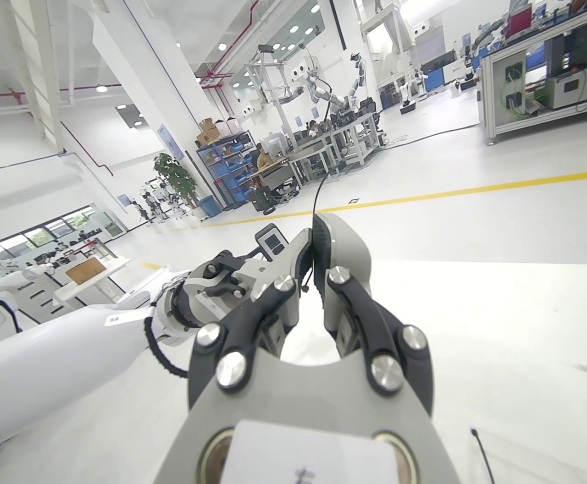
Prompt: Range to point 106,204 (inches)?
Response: It's about 224.4 in away.

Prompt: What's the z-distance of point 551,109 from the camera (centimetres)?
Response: 208.1 cm, roughly.

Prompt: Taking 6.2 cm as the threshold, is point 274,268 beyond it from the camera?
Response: yes

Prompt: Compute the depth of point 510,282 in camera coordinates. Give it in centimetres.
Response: Approximately 35.8 cm.

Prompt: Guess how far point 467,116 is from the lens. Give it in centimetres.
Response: 363.8 cm or so.

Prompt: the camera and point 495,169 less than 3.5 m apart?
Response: yes

